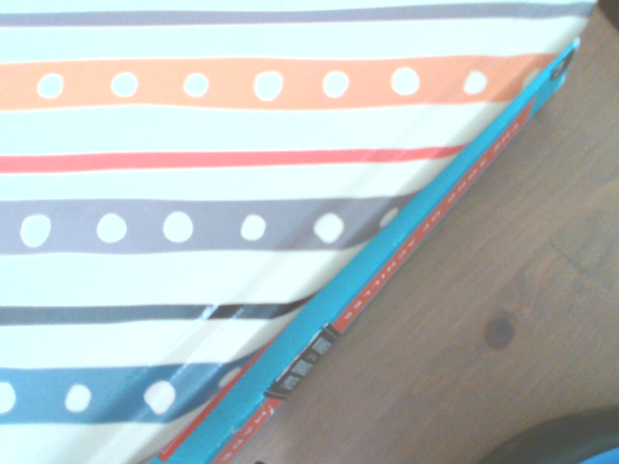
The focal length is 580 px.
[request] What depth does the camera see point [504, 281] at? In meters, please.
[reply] 0.192
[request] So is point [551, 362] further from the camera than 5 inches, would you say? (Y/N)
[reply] Y.
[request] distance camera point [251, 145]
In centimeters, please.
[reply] 12.2
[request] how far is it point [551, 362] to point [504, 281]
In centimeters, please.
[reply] 2.9
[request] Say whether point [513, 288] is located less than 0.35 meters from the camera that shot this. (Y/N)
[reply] Y.
